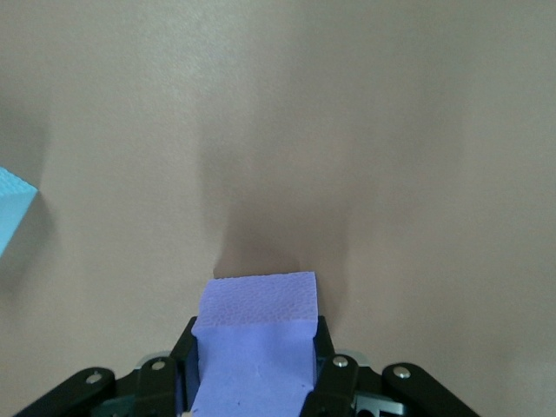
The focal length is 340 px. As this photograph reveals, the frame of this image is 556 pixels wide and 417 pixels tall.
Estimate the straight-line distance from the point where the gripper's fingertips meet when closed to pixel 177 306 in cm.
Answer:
6.2

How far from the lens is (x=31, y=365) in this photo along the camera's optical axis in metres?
0.20

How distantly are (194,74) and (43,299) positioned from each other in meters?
0.16

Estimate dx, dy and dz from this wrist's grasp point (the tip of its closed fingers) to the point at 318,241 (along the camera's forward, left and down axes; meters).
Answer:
(0.031, -0.033, -0.041)

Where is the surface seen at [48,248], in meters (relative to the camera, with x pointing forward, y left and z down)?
(0.193, 0.134, 0.023)

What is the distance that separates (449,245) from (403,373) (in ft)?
0.37

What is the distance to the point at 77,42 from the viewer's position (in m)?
0.17

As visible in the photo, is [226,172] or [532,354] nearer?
[226,172]

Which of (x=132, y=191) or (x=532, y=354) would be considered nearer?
(x=132, y=191)

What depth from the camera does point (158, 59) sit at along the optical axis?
0.18 meters

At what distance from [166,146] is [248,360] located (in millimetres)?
119

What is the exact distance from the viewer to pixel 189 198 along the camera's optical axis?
18.9cm

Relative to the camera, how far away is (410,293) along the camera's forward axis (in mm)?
201

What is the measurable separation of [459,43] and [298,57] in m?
0.09

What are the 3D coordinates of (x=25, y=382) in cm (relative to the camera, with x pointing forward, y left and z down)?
(20.5, 15.6, 10.6)

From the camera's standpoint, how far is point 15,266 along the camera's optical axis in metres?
0.20

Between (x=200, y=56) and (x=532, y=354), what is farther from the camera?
(x=532, y=354)

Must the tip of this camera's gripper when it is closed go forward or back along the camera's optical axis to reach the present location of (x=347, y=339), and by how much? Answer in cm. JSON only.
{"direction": "forward", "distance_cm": 4.2}

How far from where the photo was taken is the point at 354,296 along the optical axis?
201 mm

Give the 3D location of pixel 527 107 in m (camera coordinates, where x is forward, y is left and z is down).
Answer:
(0.182, -0.136, -0.056)

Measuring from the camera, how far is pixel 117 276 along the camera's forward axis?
0.20m

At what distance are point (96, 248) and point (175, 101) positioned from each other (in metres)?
0.10

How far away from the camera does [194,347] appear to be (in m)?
0.13

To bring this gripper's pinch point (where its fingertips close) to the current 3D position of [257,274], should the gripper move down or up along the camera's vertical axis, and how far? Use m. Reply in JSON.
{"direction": "up", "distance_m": 0.022}

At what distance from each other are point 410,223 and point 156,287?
0.15 metres
